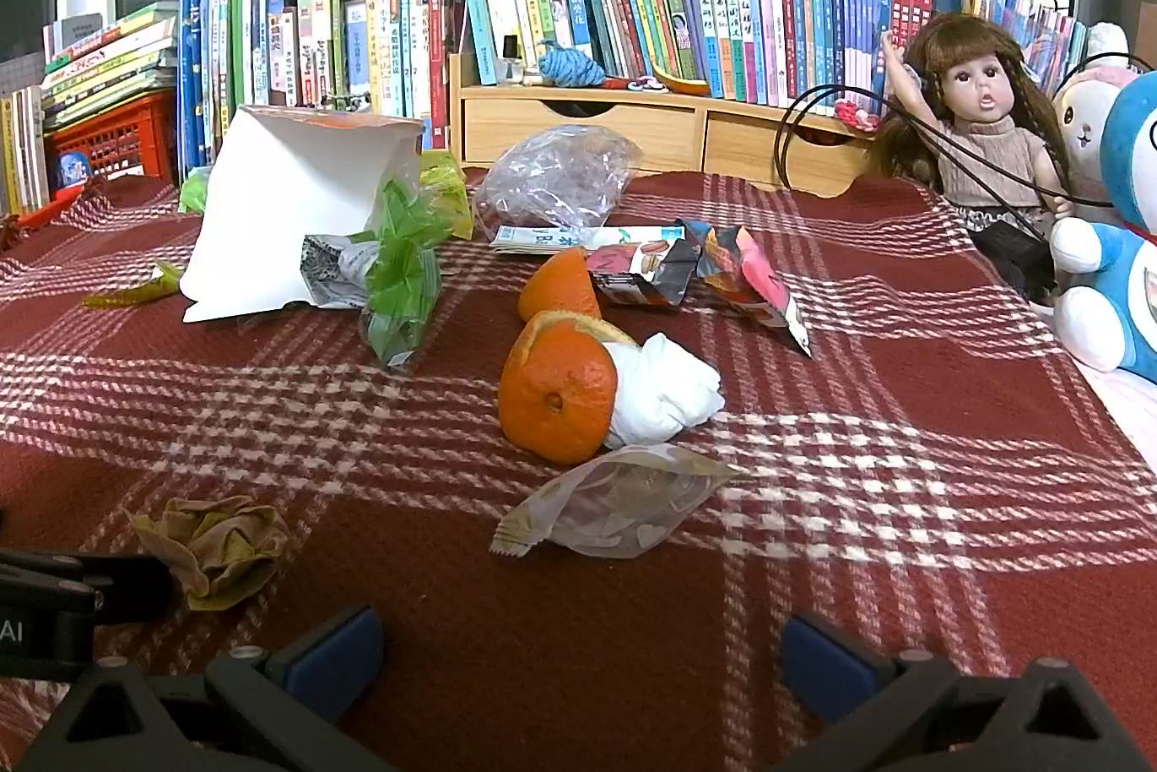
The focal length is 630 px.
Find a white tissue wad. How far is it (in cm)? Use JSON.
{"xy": [667, 387], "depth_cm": 19.3}
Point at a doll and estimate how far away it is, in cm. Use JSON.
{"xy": [975, 97], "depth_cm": 38.8}
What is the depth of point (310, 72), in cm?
56.6
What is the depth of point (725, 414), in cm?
23.4
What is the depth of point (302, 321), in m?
0.287
